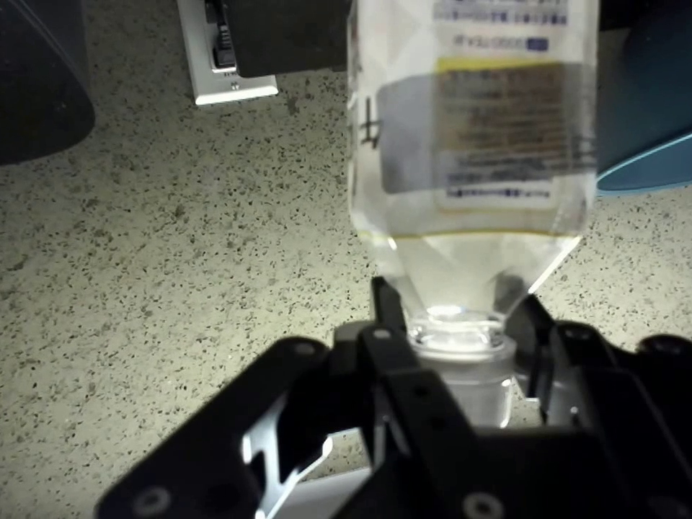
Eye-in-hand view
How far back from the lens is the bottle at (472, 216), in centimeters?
It's roughly 13.6 cm from the lens.
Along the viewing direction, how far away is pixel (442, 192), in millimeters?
Roughly 136 mm from the viewpoint.
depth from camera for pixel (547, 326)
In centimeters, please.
The camera is 13.4 cm from pixel (547, 326).
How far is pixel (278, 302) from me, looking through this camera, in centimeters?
Roughly 43.4 cm.
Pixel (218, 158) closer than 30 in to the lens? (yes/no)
Yes
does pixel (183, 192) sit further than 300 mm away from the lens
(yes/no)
Yes
